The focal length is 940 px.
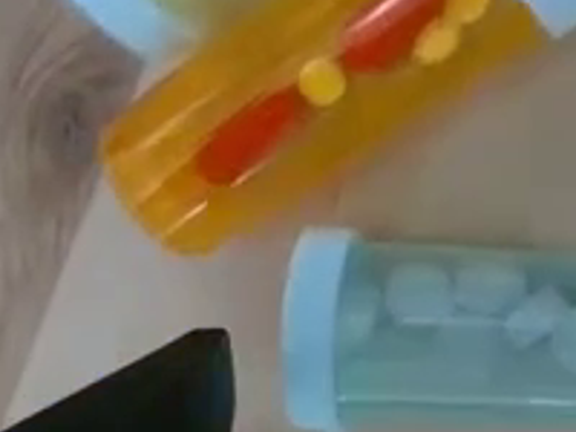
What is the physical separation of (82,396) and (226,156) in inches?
1.65

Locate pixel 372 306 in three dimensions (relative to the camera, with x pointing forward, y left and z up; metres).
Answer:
(0.119, -0.011, -0.012)

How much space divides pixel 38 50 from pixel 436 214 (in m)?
0.06

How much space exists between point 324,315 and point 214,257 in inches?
1.26

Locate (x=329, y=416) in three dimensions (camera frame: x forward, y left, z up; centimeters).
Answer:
(11.9, -0.6, -2.5)

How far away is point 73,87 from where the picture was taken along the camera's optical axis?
146 millimetres

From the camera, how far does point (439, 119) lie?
0.427 ft

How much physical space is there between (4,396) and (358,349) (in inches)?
2.67

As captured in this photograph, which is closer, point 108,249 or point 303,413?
point 303,413

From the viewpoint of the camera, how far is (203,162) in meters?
0.12

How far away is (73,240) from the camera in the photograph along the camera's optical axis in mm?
150

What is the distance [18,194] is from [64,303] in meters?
0.02

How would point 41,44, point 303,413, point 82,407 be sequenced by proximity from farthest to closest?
point 41,44 > point 303,413 > point 82,407

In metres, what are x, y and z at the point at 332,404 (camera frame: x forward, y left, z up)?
(0.118, -0.006, -0.024)

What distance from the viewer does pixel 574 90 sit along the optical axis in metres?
0.12

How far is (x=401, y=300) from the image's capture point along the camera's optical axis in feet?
0.40

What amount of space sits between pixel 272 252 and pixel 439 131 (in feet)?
0.10

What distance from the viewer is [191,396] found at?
0.312ft

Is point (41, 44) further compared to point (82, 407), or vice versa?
point (41, 44)

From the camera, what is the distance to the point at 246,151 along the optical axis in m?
0.12

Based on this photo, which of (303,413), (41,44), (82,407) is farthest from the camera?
(41,44)

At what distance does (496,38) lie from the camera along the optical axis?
0.12m
